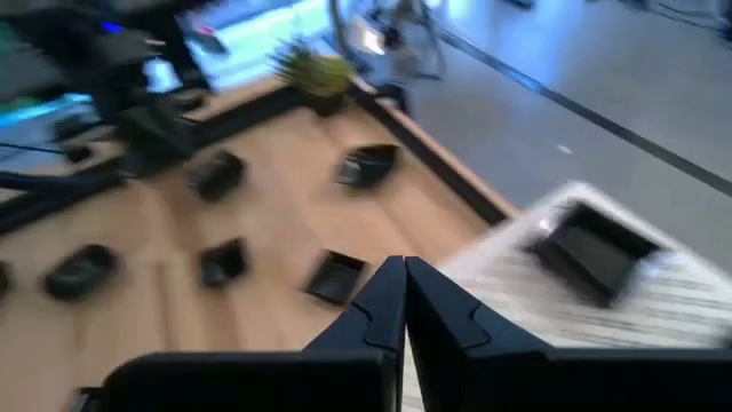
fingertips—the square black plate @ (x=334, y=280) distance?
About 34.1 centimeters
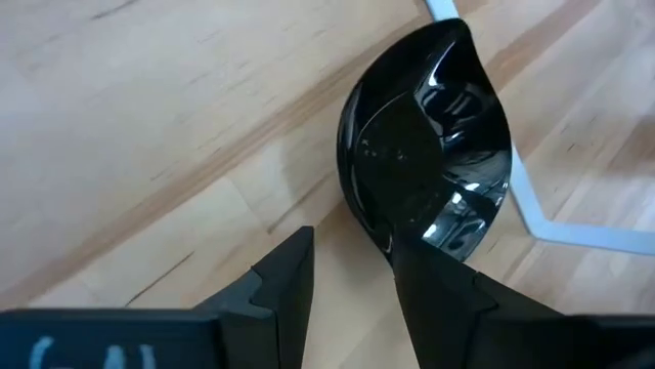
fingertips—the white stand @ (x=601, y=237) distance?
About 20.8 centimeters
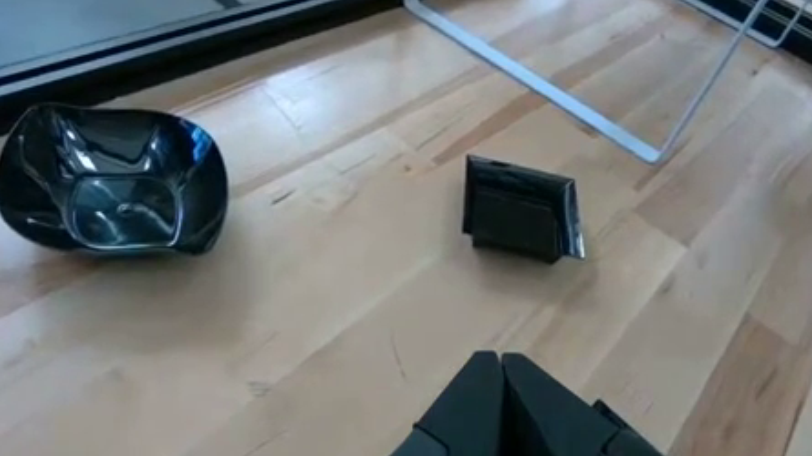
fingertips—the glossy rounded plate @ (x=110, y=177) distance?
About 22.1 centimeters
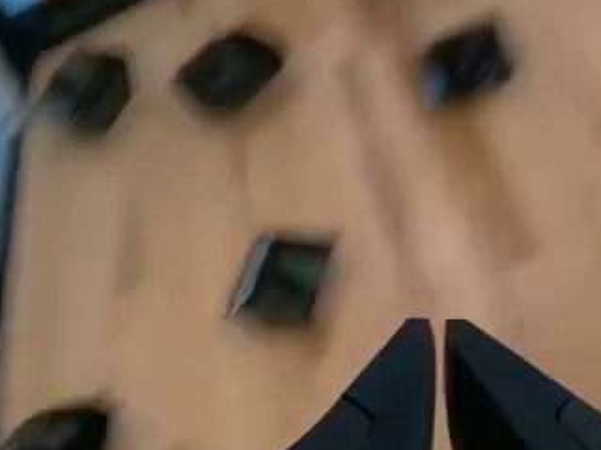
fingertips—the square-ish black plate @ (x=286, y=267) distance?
About 30.3 centimeters
